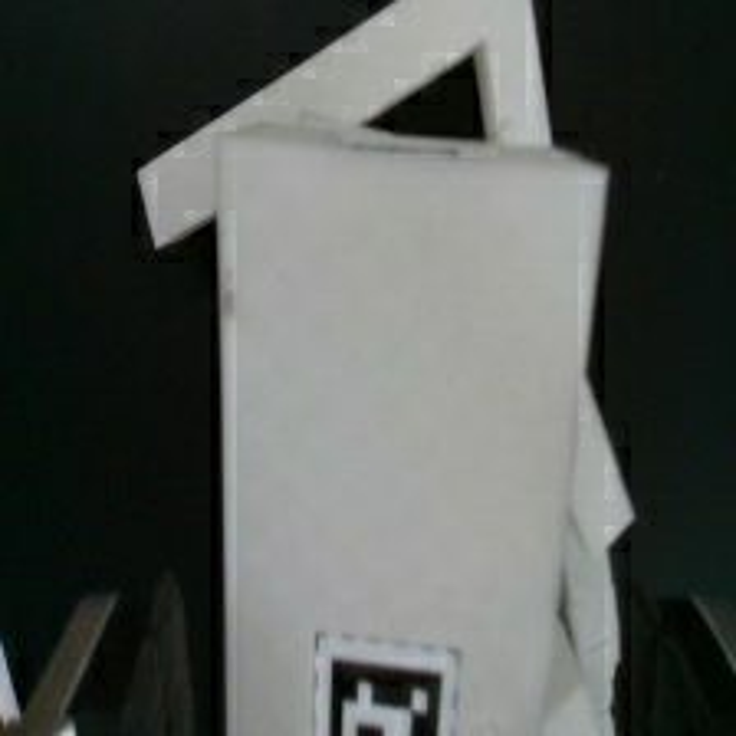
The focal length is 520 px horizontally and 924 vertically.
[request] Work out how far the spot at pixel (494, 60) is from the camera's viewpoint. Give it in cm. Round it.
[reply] The spot at pixel (494, 60) sits about 22 centimeters away.
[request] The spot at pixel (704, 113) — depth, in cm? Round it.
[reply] Approximately 25 centimeters.
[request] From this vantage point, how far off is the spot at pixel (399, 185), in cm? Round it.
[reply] The spot at pixel (399, 185) sits about 8 centimeters away.
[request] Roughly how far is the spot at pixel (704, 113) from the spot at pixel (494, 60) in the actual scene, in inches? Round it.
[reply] Estimated: 4 inches.
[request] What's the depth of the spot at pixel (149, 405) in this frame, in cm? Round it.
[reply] Maybe 27 centimeters.
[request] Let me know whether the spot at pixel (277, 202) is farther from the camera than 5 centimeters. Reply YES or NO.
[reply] YES.
